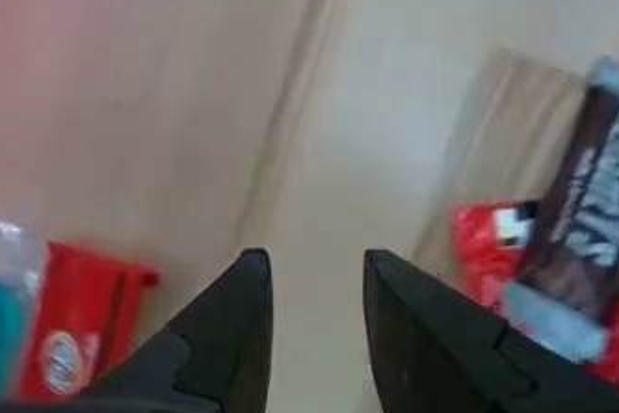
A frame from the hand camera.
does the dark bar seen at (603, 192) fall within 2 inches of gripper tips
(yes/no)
no
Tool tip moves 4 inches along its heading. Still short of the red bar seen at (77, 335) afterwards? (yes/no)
no
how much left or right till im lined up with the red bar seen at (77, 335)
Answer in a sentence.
The lateral shift required before the jaws line up with the red bar seen at (77, 335) is 3 inches to the left.
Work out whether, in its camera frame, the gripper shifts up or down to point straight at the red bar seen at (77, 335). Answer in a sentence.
In the camera picture, the vertical way to aim at the red bar seen at (77, 335) is down.
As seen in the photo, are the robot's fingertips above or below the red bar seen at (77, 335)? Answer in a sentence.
In the photo, the robot's fingertips are above the red bar seen at (77, 335).
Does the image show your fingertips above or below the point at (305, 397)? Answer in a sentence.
In the image, the fingertips are above the point at (305, 397).
